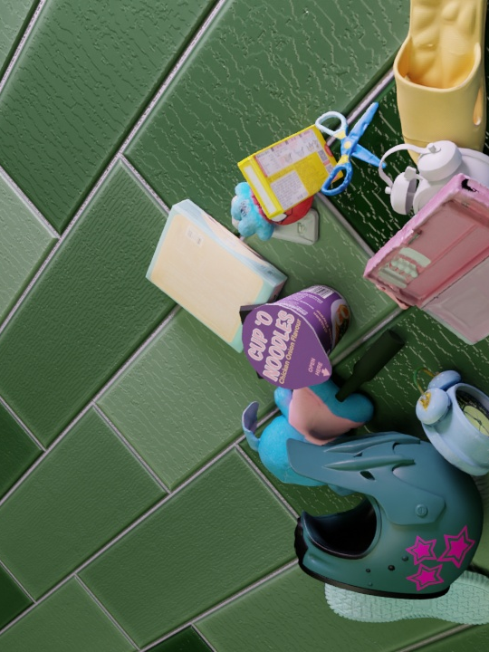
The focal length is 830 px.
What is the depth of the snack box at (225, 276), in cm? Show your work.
Edges: (168, 212), (275, 297)
Physical size ≈ 20.0 cm
Size in pixels = √((275 - 168)² + (297 - 212)²) = 137 px
Depth = focal length · physical size / size in pixels = 830 · 20.0 / 137 = 121.2 cm
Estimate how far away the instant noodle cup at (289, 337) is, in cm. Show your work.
Edges: (240, 314), (350, 314)
Physical size ≈ 14.9 cm
Size in pixels = 350 - 240 = 110 px
Depth = focal length · physical size / size in pixels = 830 · 14.9 / 110 = 112.4 cm
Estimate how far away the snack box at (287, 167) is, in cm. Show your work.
Edges: (251, 192), (330, 149)
Physical size ≈ 10.9 cm
Size in pixels = √((330 - 251)² + (192 - 149)²) = 90 px
Depth = focal length · physical size / size in pixels = 830 · 10.9 / 90 = 100.5 cm
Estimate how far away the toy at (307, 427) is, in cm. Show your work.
Edges: (241, 417), (372, 417)
Physical size ≈ 19.1 cm
Size in pixels = 372 - 241 = 131 px
Depth = focal length · physical size / size in pixels = 830 · 19.1 / 131 = 121.0 cm
